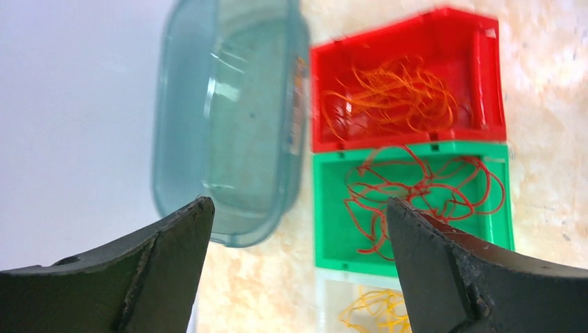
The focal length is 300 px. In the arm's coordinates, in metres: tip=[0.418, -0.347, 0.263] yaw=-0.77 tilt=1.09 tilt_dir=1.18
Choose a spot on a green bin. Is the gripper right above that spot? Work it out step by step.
Green bin: pixel (329, 208)
Spot straight below the gripper: (418, 200)
Offset right in the image ≈ -0.075 m
Offset up in the image ≈ -0.009 m
Image right, in the arm's axes = (cos(yaw), sin(yaw)) = (cos(-0.77), sin(-0.77)) = (0.718, -0.696)
Image up, in the arm's axes = (-sin(yaw), cos(yaw)) = (0.696, 0.718)
Move = offset right × image right + offset up × image up = -0.075 × (0.718, -0.696) + (-0.009) × (0.696, 0.718) = (-0.060, 0.046) m
Goal = tip + move = (0.418, -0.347) + (-0.060, 0.046) = (0.358, -0.301) m
Distance to move = √((-0.060)² + 0.046²) = 0.076 m
Lined up (within 0.02 m)? 0.076 ≥ 0.02, so no
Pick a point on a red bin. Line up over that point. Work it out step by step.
Red bin: pixel (485, 75)
Spot straight below the gripper: (418, 200)
Offset right in the image ≈ 0.075 m
Offset up in the image ≈ 0.117 m
Image right, in the arm's axes = (cos(yaw), sin(yaw)) = (cos(-0.77), sin(-0.77)) = (0.718, -0.696)
Image up, in the arm's axes = (-sin(yaw), cos(yaw)) = (0.696, 0.718)
Move = offset right × image right + offset up × image up = 0.075 × (0.718, -0.696) + 0.117 × (0.696, 0.718) = (0.135, 0.032) m
Goal = tip + move = (0.418, -0.347) + (0.135, 0.032) = (0.553, -0.315) m
Distance to move = √(0.135² + 0.032²) = 0.139 m
Lined up before moving (within 0.02 m)? 0.139 ≥ 0.02, so no
